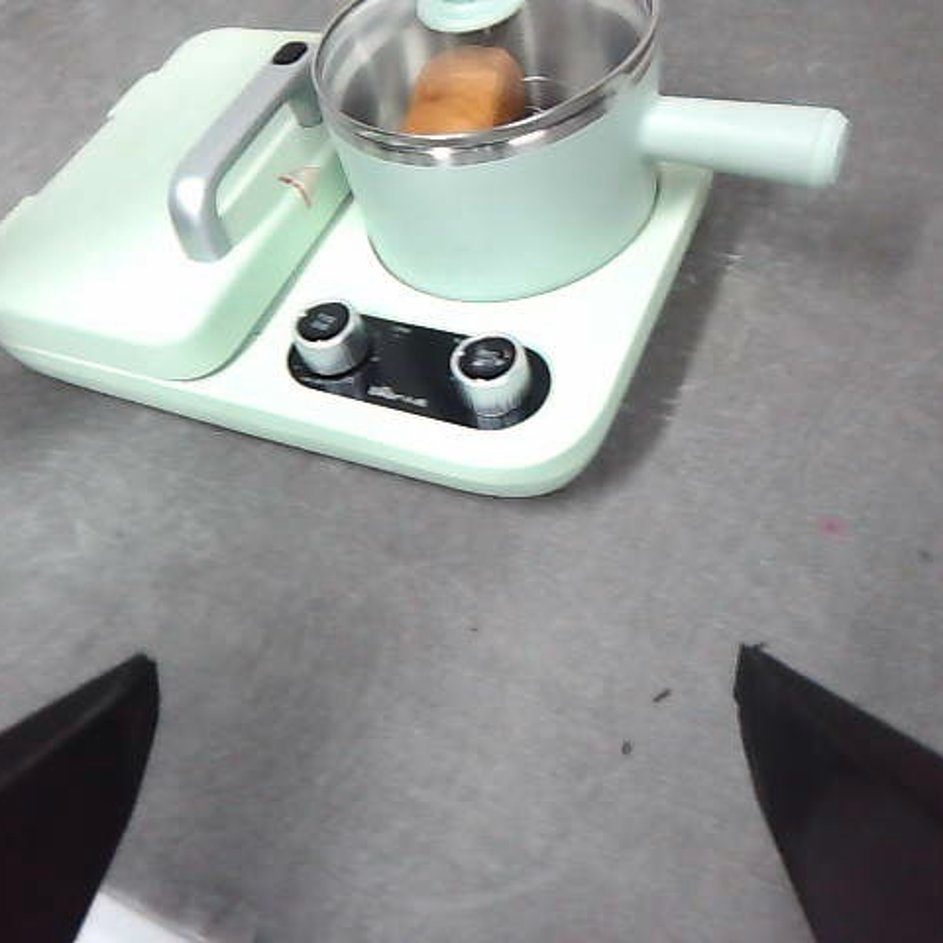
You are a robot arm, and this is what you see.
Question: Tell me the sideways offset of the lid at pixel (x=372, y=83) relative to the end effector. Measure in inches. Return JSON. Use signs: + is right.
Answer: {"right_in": -1.4}

